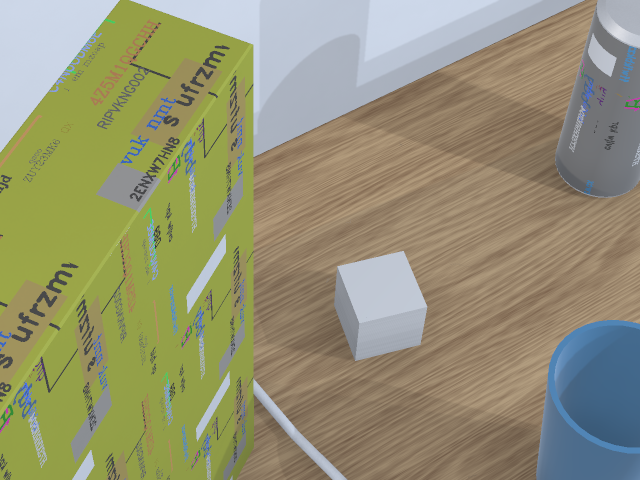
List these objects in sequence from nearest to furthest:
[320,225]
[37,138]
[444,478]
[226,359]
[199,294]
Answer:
[37,138], [199,294], [226,359], [444,478], [320,225]

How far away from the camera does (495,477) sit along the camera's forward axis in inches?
27.95

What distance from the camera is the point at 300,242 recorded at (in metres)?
0.794

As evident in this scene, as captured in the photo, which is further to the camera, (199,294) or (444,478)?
(444,478)

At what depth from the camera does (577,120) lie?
0.784 meters

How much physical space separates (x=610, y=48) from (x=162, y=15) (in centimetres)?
32.5

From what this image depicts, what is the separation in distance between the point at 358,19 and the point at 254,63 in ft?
0.255

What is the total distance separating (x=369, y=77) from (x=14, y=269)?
54.1 centimetres

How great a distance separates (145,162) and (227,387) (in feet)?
0.649

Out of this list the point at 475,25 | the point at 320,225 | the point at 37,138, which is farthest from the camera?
the point at 475,25

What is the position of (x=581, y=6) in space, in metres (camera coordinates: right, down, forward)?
(0.175, -0.156, 0.919)

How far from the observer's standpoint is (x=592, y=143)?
78.4 centimetres

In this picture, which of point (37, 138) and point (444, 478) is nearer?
point (37, 138)

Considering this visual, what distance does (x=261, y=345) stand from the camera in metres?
0.752

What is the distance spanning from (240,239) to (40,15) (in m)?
0.230

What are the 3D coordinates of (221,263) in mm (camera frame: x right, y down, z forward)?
(-38, 9, 536)

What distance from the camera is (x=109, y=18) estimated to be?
0.478 meters

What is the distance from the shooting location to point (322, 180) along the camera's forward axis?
2.697 feet

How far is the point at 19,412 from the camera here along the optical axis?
398 millimetres

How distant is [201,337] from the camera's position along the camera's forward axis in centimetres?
54.7

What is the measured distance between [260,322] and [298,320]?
21 millimetres

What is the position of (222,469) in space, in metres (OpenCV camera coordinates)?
(-0.047, 0.111, 0.665)
